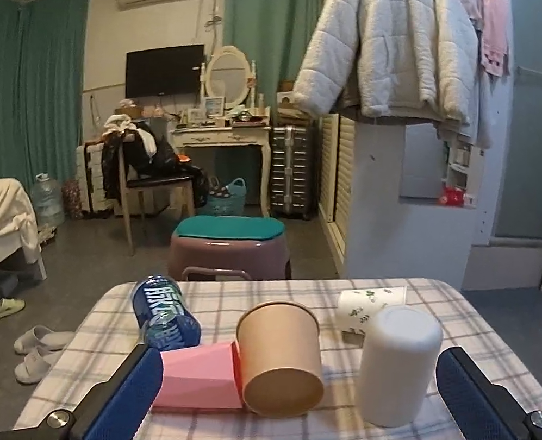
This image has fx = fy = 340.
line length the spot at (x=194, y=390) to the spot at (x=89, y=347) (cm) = 20
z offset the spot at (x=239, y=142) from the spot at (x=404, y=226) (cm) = 107
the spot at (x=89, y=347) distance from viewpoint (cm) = 37
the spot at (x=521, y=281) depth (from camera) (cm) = 145
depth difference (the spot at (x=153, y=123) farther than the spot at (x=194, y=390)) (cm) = 238
